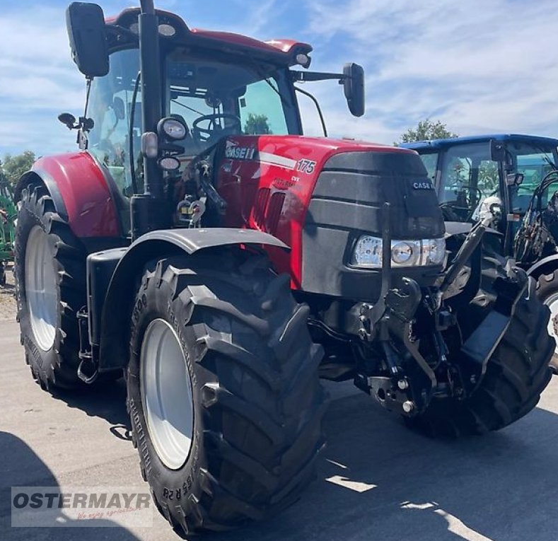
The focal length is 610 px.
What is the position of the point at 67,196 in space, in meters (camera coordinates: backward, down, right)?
(-4.22, -0.51, -1.47)

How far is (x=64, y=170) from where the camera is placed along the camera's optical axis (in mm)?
4393

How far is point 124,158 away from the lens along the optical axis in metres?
4.01

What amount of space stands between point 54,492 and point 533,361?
2.74m

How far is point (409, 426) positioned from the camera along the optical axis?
4070mm

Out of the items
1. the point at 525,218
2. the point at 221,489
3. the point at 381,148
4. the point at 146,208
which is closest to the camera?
the point at 221,489

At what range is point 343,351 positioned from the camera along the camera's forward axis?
3.24 metres

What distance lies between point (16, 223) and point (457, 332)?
359cm

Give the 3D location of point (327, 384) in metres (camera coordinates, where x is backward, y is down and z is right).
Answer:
(-4.98, 0.93, 0.39)

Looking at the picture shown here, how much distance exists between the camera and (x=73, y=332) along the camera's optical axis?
13.5 ft

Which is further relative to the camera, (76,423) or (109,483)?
(76,423)

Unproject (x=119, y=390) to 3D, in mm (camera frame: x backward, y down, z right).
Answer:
(-4829, 956, -1266)

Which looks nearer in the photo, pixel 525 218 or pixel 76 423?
pixel 76 423

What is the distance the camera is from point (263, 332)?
2.45m

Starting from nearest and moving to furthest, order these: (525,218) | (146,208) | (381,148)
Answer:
1. (381,148)
2. (146,208)
3. (525,218)

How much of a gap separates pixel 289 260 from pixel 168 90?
149 cm

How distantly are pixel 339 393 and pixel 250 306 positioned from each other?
2.46 m

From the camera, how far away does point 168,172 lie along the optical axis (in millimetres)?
3677

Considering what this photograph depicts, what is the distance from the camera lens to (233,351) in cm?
240

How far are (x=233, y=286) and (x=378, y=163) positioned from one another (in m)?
0.95

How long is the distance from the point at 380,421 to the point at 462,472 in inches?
32.0

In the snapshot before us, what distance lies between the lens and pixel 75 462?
138 inches
